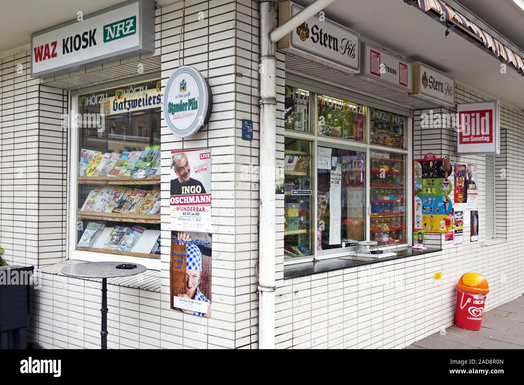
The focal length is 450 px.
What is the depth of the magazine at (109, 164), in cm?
538.7
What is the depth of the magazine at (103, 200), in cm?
539.8
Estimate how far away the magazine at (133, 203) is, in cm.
512.9
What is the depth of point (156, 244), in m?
4.793
